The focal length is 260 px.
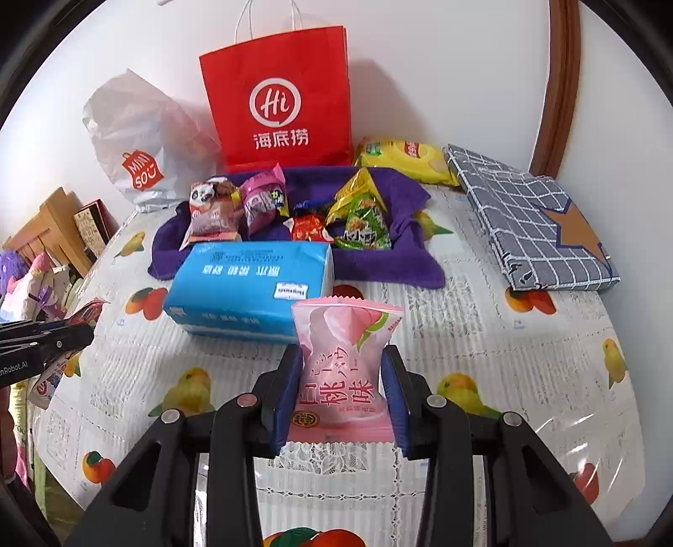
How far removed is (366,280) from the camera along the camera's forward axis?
28.3 centimetres

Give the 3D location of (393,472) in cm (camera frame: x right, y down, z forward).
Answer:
(4.0, 14.3, 15.8)

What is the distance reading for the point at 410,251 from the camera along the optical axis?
261 millimetres

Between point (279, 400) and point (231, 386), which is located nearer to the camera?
point (279, 400)

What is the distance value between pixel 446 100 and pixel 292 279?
48.5 cm

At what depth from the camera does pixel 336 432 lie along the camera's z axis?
3.69 inches

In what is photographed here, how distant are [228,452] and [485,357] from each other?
0.773 feet

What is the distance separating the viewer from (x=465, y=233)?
328mm

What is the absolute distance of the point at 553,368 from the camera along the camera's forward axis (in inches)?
7.72

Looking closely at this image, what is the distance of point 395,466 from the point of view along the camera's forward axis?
16.1 cm

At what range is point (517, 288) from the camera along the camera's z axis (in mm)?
245

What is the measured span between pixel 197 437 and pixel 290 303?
14.1cm

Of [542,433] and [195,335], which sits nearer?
[542,433]

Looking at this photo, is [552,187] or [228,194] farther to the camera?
[552,187]

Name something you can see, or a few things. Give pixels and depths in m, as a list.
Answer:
- pink peach-flavour snack pouch (343, 361): 0.106 m
- folded grey checked cloth (534, 219): 0.329 m

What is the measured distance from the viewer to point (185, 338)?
243 mm

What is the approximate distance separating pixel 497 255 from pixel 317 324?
0.279 metres

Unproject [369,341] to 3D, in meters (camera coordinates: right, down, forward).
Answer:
(0.012, 0.024, 0.113)
